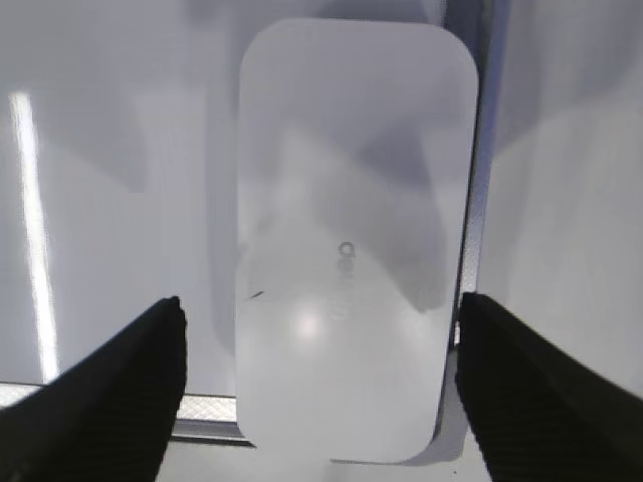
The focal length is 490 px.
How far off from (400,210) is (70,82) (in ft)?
0.384

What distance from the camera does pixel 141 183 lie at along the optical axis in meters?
0.171

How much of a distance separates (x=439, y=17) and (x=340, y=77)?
4.5cm

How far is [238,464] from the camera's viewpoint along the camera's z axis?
20.5 cm

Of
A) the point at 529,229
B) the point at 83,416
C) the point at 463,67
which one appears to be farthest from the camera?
the point at 529,229

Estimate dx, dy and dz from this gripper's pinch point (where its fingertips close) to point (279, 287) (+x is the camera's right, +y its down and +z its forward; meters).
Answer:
(-0.011, -0.007, 0.016)

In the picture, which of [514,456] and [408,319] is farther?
[408,319]

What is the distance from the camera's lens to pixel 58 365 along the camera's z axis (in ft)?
0.624

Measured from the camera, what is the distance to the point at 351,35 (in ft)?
0.411

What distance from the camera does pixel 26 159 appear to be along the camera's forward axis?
0.172 meters

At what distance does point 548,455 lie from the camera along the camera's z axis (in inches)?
3.06

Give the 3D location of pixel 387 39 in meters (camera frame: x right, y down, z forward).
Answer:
(0.016, -0.046, 0.125)

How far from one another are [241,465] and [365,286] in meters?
0.118

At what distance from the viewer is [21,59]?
16.3 cm

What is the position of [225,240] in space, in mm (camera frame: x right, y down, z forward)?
(-35, 6, 174)

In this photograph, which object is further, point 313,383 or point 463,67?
point 313,383

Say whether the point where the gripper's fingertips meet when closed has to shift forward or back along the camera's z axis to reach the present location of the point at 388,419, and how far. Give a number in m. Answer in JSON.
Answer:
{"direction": "forward", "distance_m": 0.028}

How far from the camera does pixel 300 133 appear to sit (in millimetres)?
128

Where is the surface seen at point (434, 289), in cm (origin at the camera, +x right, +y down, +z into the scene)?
(3.0, 1.8, 13.4)

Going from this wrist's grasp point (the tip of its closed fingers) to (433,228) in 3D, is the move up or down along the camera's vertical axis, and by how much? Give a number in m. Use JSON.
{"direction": "up", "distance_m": 0.024}

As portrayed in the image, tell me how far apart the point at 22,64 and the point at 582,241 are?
0.197 metres

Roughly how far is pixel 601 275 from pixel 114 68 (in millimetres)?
179

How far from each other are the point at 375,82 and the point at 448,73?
0.018m

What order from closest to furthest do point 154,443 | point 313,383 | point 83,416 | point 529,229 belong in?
point 83,416
point 154,443
point 313,383
point 529,229

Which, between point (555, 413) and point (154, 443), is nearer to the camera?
point (555, 413)

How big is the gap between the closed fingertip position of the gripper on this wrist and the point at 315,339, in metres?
0.021

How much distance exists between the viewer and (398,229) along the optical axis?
0.428 feet
